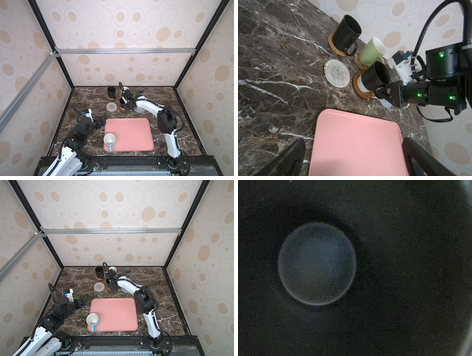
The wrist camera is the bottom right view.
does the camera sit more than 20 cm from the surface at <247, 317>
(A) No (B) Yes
A

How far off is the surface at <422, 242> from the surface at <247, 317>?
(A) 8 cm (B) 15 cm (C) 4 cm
A

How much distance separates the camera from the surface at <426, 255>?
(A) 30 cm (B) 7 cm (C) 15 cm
B

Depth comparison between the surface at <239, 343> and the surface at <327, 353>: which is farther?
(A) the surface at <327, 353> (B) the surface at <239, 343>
A

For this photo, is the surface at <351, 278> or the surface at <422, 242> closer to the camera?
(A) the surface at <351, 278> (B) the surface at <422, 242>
B

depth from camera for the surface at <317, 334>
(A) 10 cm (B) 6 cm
A

